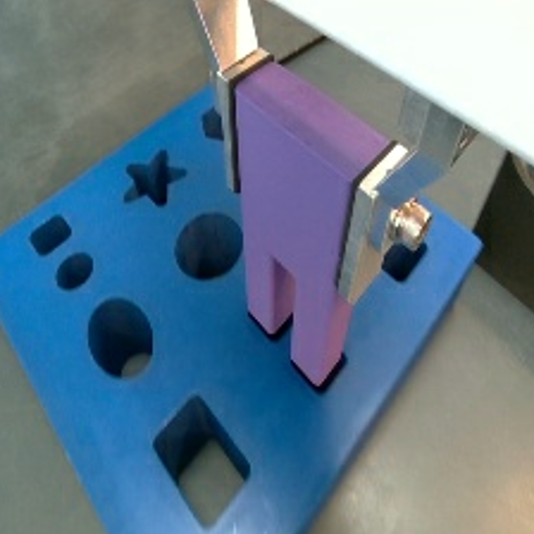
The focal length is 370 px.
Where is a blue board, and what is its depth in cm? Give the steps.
Location: (91, 282)
Opposite edges: (12, 228), (358, 444)
Size in the image = sqrt((358 - 12)^2 + (444 - 228)^2) = 408 px
Real size: about 23.7 cm
Distance = focal length * real size / size in the image = 370 * 23.7 / 408 = 21.5 cm
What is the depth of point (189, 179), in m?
0.26
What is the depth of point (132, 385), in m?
0.19
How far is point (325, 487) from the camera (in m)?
0.17
